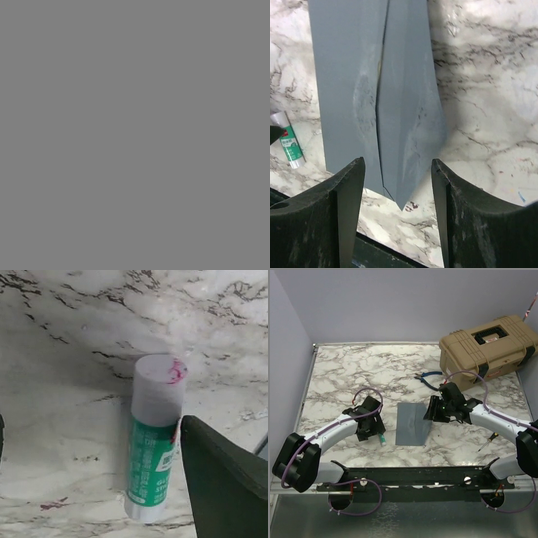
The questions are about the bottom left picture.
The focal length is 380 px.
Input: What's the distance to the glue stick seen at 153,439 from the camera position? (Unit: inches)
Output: The camera is 5.9 in from the glue stick seen at 153,439.
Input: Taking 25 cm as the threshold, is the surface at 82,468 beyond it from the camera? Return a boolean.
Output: False
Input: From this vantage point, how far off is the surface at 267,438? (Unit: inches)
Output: It's about 7.7 in away.
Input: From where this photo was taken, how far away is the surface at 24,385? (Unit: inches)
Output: Somewhere near 5.8 in.
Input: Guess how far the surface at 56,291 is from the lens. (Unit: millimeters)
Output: It's 127 mm away.
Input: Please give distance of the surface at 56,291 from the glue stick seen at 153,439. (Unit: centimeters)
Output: I get 6.7 cm.
